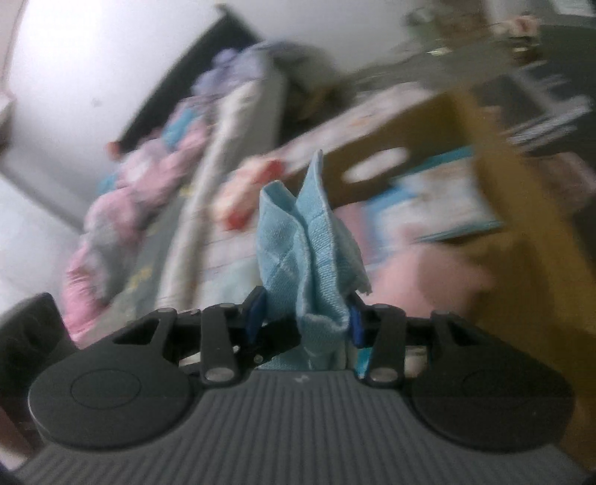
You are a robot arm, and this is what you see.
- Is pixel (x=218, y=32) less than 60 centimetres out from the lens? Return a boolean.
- false
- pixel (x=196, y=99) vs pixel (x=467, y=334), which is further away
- pixel (x=196, y=99)
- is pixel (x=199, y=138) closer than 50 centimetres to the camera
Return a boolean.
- false
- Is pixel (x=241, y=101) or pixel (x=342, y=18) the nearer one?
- pixel (x=241, y=101)
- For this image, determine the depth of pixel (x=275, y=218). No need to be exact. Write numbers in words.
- thirteen centimetres
